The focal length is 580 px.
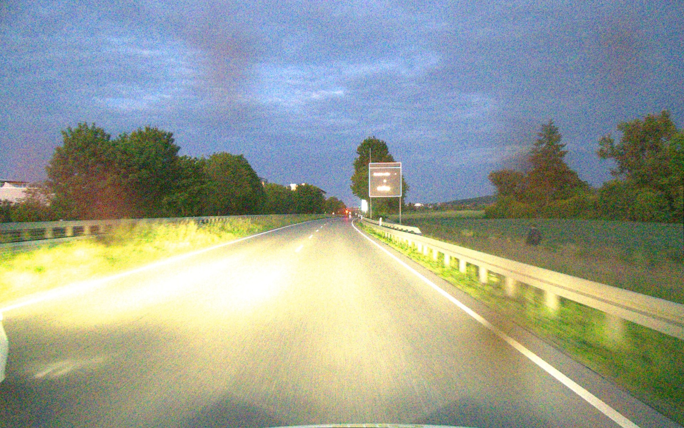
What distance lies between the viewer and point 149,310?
8.84m

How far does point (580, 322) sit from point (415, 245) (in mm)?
15486

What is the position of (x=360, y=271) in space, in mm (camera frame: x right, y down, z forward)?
(336, 1513, 14900)

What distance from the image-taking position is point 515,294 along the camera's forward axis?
417 inches

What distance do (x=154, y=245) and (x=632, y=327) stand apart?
16215 millimetres

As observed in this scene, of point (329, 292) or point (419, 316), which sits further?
point (329, 292)

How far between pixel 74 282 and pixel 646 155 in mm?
80985

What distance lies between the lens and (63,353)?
20.1ft

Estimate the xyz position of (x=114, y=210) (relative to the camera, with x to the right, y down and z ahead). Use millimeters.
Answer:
(-22237, 9, 54783)

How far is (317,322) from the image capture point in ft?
26.4

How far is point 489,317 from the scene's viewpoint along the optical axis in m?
8.48

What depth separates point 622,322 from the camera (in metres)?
6.73

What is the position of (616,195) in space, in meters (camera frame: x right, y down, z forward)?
(33.73, -1.75, 72.20)

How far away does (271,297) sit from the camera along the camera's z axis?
10.5 meters

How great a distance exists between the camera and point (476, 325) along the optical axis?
25.6ft

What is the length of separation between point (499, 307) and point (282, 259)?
9.95m

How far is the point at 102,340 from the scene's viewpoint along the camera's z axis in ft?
22.3

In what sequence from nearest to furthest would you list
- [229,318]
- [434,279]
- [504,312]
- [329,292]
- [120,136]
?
1. [229,318]
2. [504,312]
3. [329,292]
4. [434,279]
5. [120,136]

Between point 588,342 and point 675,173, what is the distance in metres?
71.5

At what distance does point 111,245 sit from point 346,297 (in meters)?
10.8

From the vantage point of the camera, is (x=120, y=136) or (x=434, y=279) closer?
(x=434, y=279)

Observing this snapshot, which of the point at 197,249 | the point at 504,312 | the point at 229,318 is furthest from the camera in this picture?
the point at 197,249

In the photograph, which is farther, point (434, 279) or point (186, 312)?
point (434, 279)
